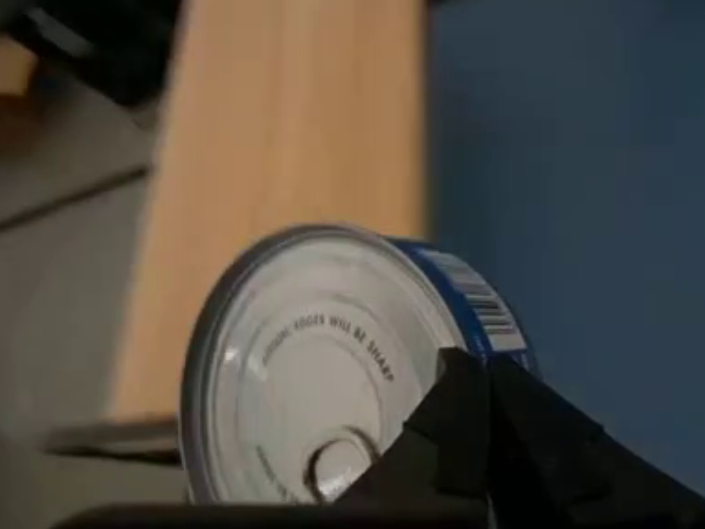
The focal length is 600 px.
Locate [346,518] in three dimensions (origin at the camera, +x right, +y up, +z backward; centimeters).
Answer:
(0.0, -1.5, -3.5)

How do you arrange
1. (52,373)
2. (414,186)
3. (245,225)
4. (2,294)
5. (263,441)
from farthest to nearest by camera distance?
(2,294), (52,373), (245,225), (414,186), (263,441)

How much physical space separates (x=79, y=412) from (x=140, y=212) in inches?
27.99

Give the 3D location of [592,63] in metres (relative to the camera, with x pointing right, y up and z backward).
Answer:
(0.167, 0.141, -0.397)

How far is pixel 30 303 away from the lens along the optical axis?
2.507 m

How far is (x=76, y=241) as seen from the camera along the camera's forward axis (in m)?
2.465

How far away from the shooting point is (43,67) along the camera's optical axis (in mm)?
3043

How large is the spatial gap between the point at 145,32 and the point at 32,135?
1.045m

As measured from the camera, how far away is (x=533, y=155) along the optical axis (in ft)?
1.321

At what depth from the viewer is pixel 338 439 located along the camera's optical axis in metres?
0.121

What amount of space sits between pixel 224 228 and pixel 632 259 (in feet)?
0.773

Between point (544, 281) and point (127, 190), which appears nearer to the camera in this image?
point (544, 281)

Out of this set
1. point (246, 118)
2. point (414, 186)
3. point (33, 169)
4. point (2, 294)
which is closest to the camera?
point (414, 186)

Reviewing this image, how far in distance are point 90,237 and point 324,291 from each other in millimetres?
2486

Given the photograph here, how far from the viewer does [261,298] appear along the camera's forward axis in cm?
13.2

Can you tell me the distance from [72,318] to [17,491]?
0.591 m

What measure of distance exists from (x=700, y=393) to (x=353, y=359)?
10.12 inches

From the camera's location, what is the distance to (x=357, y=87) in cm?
31.1

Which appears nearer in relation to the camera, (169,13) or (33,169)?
(169,13)

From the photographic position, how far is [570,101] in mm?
399

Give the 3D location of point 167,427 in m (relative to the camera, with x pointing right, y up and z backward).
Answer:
(-0.090, -0.081, -0.309)

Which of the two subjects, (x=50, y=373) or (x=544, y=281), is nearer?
(x=544, y=281)

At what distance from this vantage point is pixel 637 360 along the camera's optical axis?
0.316 m
